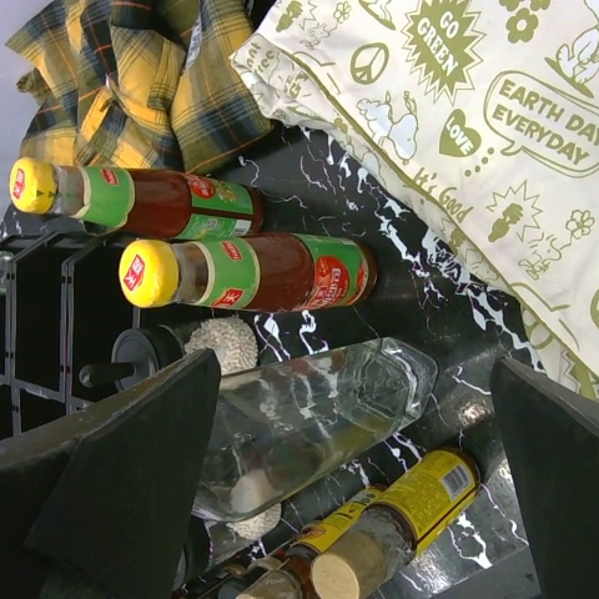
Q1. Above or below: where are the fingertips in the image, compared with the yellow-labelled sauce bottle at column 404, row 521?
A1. Above.

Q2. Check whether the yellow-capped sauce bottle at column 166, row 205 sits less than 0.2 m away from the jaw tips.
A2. No.

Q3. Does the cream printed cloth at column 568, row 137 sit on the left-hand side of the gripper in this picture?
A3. No.

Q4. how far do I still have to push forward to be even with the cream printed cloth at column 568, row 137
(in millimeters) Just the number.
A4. 154

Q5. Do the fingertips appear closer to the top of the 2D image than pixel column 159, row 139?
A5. No.

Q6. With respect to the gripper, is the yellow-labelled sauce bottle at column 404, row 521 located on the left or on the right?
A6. right

